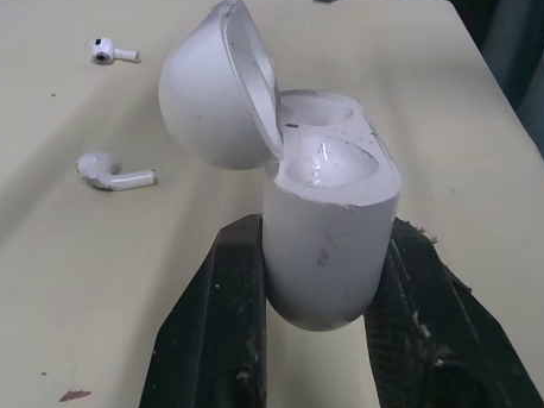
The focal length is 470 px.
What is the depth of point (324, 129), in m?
0.074
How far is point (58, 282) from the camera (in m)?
0.132
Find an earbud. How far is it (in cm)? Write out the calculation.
Position in the image: (103, 54)
Endpoints: (92, 51), (138, 51)
Size in the image = 138 - 92 = 46 px
True size ≈ 2.5 cm
Distance = focal length · true size / size in the image = 470 · 2.5 / 46 = 25.5 cm
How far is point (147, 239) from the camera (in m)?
0.148
